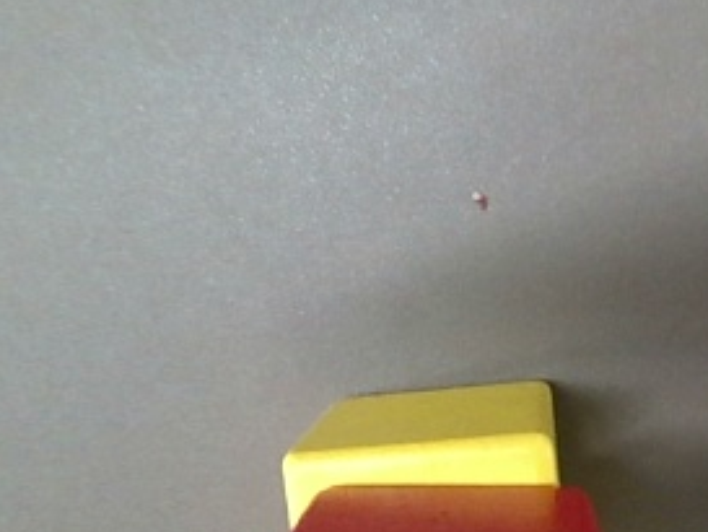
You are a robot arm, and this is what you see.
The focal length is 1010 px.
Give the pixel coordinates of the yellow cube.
[424, 439]

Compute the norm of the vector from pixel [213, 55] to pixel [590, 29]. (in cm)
8.1

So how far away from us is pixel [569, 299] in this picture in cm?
21.7

